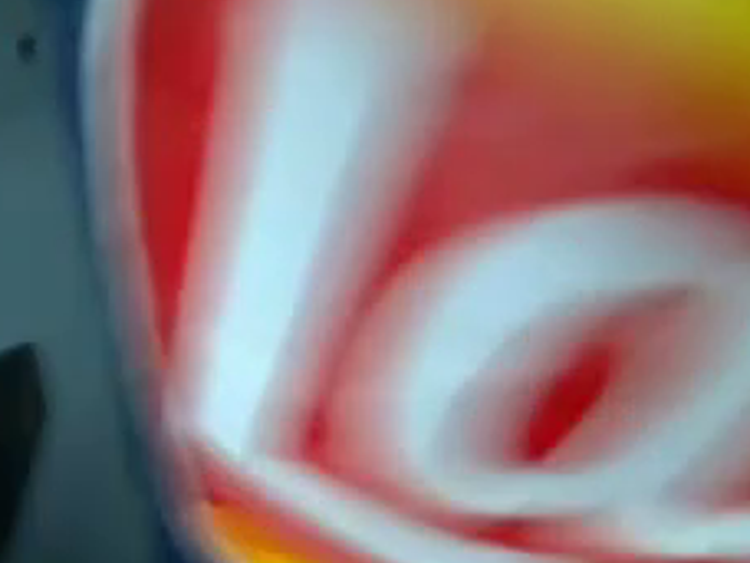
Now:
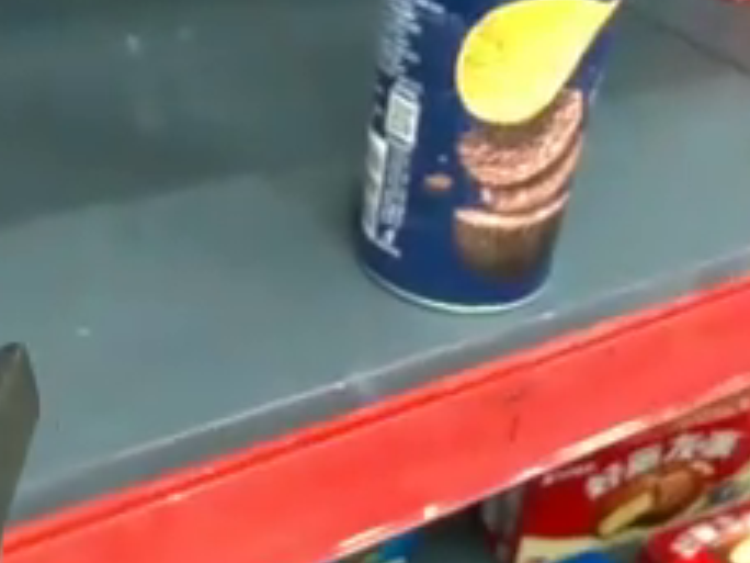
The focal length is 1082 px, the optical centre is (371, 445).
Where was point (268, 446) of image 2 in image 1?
out of view
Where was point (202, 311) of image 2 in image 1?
out of view
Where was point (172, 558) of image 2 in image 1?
out of view
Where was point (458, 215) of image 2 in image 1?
out of view
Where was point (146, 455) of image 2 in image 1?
out of view
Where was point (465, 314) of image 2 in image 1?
out of view
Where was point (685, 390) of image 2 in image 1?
out of view
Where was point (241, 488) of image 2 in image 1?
out of view
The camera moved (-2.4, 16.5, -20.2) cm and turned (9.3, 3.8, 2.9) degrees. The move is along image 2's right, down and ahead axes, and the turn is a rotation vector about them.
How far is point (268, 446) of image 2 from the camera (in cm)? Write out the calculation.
Same point in image 1: out of view, so can't triangulate
Estimated depth ~ 28.4 cm
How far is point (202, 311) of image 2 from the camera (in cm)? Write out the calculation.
Same point in image 1: out of view, so can't triangulate
Estimated depth ~ 31.9 cm
